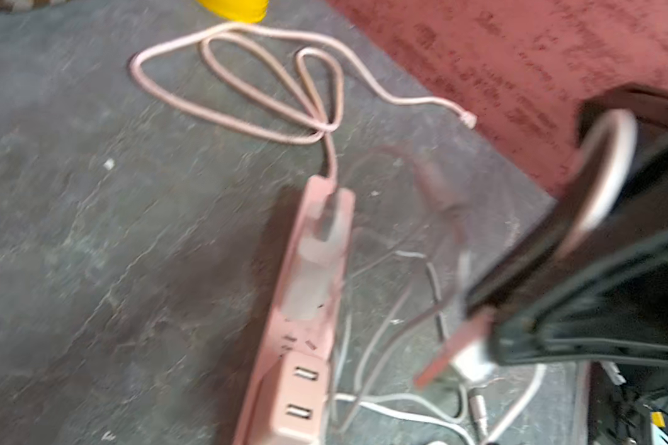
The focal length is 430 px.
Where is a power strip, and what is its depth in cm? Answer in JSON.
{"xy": [289, 376], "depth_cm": 20.9}
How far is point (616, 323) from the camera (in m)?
0.129
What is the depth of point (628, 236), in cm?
11.1
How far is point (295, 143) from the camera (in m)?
0.424
